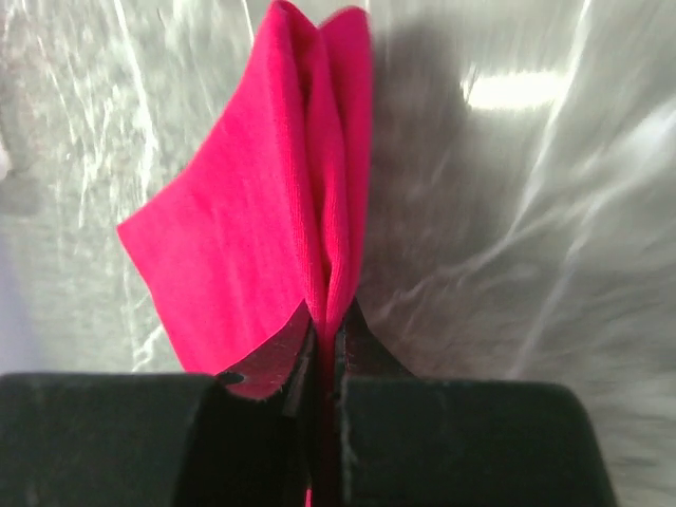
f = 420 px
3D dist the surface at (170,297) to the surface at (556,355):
24.0 cm
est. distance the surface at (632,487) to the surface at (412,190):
13.1 cm
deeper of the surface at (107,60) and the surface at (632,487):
the surface at (107,60)
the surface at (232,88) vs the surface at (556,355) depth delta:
6.1 cm
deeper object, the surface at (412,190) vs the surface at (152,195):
the surface at (152,195)
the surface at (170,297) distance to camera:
28.5 cm
